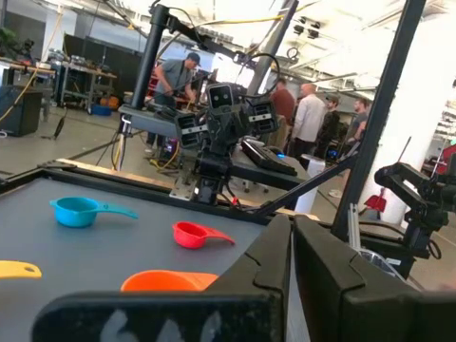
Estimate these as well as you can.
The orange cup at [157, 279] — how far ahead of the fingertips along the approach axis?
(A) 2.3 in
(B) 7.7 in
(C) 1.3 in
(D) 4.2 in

B

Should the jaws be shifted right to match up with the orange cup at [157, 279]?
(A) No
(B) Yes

A

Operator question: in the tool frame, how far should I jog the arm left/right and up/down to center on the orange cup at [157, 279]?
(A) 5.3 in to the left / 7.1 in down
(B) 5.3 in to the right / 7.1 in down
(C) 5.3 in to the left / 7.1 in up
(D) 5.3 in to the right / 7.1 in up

A

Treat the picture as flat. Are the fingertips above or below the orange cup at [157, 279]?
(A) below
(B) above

B

